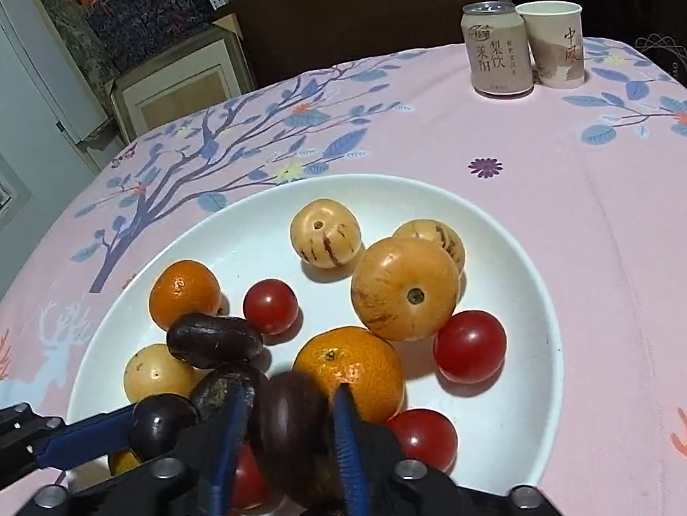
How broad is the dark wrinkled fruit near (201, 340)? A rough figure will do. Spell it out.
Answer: one inch
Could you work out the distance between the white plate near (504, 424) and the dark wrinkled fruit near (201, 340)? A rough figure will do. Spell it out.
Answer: five inches
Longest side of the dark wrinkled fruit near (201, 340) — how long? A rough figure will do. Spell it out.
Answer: two inches
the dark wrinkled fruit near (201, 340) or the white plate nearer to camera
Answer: the white plate
